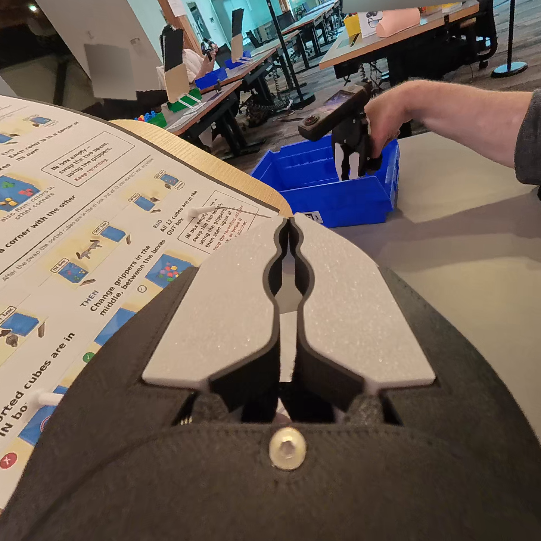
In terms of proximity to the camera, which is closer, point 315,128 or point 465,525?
point 465,525

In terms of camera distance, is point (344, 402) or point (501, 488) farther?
point (344, 402)

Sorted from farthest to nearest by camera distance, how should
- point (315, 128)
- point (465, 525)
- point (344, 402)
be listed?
point (315, 128)
point (344, 402)
point (465, 525)

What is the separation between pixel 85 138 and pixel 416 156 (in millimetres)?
605

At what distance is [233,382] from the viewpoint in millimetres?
69

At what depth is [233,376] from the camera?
6.8 centimetres

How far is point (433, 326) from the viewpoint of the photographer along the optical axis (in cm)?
7.4

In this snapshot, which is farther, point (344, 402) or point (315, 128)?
point (315, 128)

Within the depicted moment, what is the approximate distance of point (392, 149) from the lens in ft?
1.84

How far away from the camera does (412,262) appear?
0.43m

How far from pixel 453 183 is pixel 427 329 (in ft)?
1.81

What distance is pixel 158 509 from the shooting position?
0.154 feet

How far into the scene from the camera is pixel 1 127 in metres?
0.29

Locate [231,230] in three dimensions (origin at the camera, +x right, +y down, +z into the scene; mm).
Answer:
(-37, -41, 303)

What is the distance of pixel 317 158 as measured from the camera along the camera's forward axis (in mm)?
667

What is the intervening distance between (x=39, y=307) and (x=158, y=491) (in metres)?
0.21

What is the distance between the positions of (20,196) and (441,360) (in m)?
0.31

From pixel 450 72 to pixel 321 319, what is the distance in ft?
12.23

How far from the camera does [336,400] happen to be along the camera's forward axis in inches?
2.87

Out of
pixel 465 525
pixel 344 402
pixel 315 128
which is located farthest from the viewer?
pixel 315 128

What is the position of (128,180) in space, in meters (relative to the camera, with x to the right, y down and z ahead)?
(-0.136, -0.089, 0.294)

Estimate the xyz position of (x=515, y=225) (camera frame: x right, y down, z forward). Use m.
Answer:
(0.346, -0.063, 0.397)

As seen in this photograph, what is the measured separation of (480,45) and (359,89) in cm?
196.6
